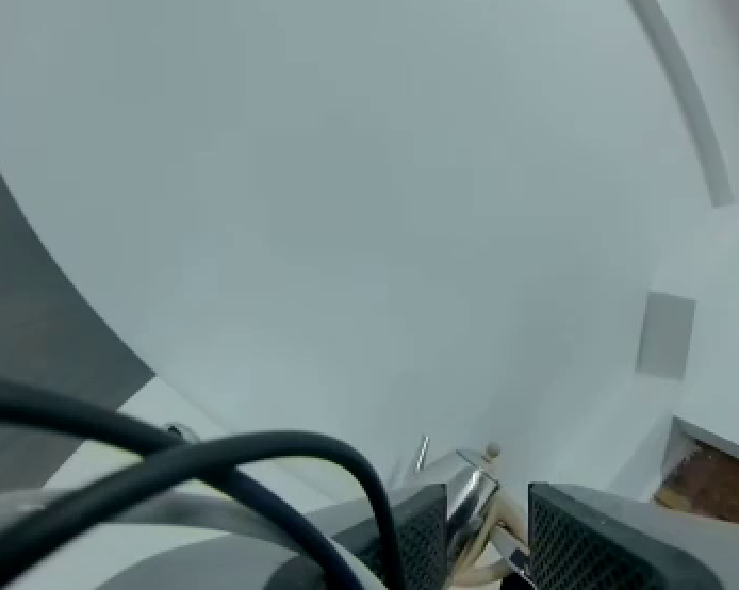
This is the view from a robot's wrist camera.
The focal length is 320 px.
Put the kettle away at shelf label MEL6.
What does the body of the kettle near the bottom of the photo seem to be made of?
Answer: It seems to be made of shiny metal.
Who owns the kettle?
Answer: Can't tell from the photo.
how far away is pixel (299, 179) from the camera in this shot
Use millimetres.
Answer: approx. 512 millimetres
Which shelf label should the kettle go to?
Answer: The kettle should go to shelf label MEL6.
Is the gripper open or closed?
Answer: The gripper is open, with a gap between its two fingers.
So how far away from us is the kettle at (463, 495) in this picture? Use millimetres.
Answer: approx. 409 millimetres
